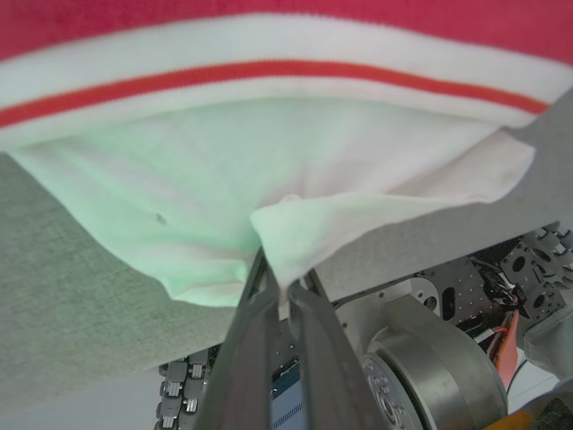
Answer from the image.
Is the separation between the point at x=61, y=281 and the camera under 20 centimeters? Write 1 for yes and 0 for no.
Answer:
1
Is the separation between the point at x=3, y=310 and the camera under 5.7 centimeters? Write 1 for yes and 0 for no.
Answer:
0
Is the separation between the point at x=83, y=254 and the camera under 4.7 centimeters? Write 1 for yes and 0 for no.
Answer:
0
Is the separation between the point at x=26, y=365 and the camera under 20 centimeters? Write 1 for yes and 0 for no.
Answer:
1
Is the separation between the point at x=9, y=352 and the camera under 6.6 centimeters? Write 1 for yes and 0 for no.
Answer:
0
